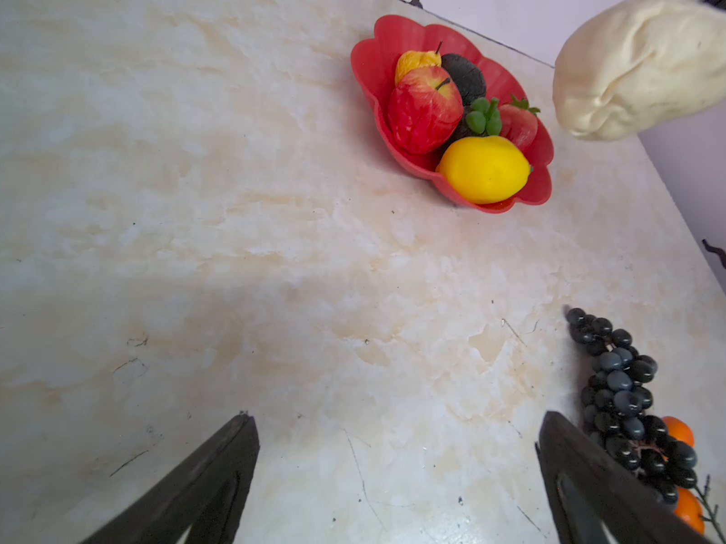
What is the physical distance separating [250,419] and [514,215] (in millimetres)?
352

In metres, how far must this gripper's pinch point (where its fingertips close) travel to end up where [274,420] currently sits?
0.129

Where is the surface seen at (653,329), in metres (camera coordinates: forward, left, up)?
(0.366, -0.383, -0.071)

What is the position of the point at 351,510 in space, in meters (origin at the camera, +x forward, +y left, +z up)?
(0.196, 0.006, -0.139)

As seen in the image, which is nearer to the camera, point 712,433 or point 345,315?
point 345,315

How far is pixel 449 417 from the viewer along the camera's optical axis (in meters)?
0.238

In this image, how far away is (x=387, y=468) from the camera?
211mm

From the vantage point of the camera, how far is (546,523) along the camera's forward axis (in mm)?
231

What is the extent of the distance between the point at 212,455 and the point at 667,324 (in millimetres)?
546

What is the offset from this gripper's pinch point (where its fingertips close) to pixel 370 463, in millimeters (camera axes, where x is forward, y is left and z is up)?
(113, 4, -73)

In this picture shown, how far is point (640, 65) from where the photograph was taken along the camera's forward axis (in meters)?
0.129

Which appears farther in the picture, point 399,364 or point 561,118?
point 399,364

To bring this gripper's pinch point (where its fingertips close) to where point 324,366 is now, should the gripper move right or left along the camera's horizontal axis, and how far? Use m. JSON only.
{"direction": "left", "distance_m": 0.036}

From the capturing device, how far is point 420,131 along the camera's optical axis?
286 mm

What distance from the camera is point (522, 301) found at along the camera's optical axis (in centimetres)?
30.6

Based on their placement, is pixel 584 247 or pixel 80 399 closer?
pixel 80 399

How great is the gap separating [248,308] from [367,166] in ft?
0.552

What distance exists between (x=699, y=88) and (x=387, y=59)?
0.891 ft

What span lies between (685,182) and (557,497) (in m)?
0.808

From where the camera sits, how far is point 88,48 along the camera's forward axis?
0.821 ft

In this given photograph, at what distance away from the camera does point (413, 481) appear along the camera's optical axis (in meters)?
0.213

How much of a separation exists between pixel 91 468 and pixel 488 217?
356 millimetres

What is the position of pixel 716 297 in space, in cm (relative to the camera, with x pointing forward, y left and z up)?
(45.7, -59.8, -4.1)

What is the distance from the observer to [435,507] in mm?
212

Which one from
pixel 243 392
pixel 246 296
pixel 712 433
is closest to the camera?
pixel 243 392

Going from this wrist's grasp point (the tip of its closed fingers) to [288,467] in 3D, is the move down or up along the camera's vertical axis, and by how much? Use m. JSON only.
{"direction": "down", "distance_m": 0.064}

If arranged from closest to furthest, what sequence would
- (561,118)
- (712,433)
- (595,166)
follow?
(561,118) < (712,433) < (595,166)
